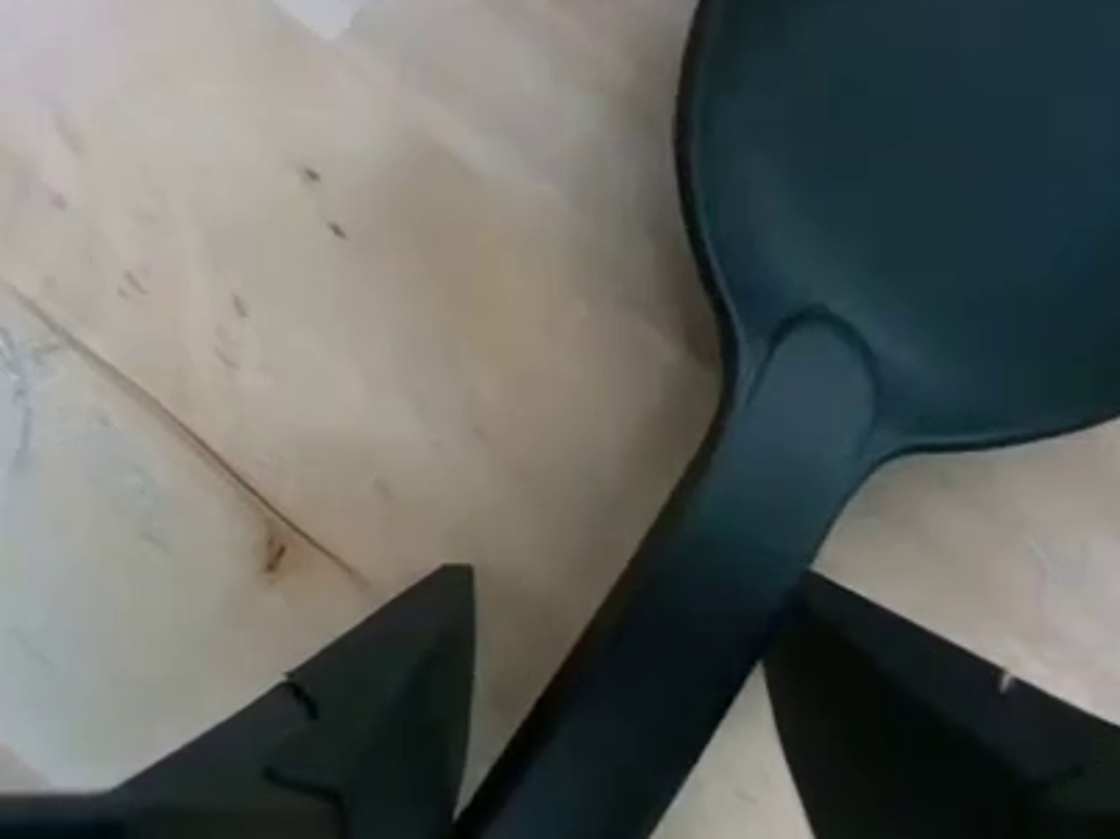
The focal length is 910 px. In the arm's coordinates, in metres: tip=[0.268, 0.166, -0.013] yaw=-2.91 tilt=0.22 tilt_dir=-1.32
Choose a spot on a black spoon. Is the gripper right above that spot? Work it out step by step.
Black spoon: at (1037, 160)
Spot straight below the gripper: (641, 613)
Gap right in the image ≈ 0.040 m
Gap up in the image ≈ 0.051 m
Image right, in the arm's axes = (cos(yaw), sin(yaw)) = (cos(-2.91), sin(-2.91)) = (-0.973, -0.230)
Image up, in the arm's axes = (-sin(yaw), cos(yaw)) = (0.230, -0.973)
Move = gap right × image right + gap up × image up = 0.040 × (-0.973, -0.230) + 0.051 × (0.230, -0.973) = (-0.027, -0.059) m
New position = tip + move = (0.268, 0.166) + (-0.027, -0.059) = (0.241, 0.107) m
Distance to move = √((-0.027)² + (-0.059)²) = 0.065 m
Lined up (within 0.02 m)? 0.065 ≥ 0.02, so no
